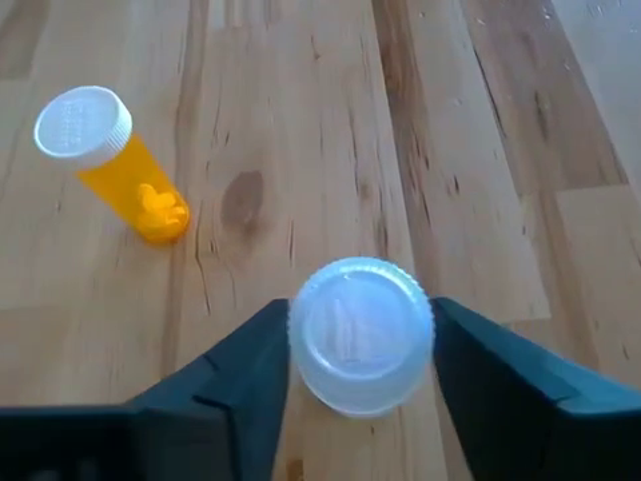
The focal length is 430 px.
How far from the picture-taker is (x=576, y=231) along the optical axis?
157 millimetres

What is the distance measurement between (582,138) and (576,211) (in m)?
0.04

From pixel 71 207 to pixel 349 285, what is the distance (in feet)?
0.47

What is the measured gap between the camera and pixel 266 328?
86mm

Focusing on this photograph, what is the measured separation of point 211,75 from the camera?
0.21 m

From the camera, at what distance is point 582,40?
19.6 cm

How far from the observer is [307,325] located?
0.10 meters

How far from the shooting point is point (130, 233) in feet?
0.58

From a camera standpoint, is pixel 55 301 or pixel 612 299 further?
pixel 55 301

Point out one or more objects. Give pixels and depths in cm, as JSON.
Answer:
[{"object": "orange bottle", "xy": [110, 159], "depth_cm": 12.6}, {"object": "white-capped bottle", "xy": [361, 333], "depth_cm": 9.4}]

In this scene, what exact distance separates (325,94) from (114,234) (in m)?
0.11

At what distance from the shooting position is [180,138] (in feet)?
0.64

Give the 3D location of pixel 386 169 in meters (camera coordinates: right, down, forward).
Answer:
(0.027, -0.029, 0.176)

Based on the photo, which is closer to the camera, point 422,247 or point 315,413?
point 315,413

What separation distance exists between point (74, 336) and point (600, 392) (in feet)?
0.54

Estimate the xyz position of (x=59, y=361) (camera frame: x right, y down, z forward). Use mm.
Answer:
(-94, 43, 155)

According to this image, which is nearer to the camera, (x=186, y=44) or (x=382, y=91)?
(x=382, y=91)

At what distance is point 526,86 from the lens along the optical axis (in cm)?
18.8
